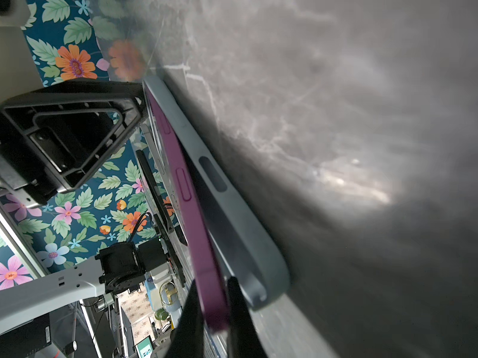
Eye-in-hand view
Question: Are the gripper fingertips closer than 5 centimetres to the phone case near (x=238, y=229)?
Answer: yes

